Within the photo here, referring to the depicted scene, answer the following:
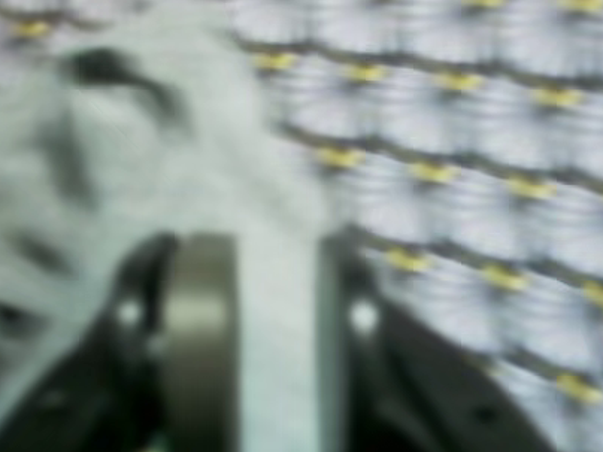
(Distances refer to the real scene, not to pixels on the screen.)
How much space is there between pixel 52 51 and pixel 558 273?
0.565 feet

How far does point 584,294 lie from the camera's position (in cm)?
22.9

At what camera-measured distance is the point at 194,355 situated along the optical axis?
9.3 centimetres

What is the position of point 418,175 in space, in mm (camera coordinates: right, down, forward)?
(34, -14, 244)

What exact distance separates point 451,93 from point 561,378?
8.8 centimetres

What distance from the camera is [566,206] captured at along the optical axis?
0.770ft

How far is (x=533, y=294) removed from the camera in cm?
23.1

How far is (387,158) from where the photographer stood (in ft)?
0.81

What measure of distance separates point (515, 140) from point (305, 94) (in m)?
0.06

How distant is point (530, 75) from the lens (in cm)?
24.4

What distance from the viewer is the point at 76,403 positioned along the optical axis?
0.274ft

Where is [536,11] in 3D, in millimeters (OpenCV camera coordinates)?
(67, -60, 247)

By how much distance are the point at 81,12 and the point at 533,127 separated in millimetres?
146

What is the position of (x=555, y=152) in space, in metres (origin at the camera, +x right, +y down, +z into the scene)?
(0.071, -0.020, 0.238)

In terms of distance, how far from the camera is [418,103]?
24.8 centimetres

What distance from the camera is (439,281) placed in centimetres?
23.6
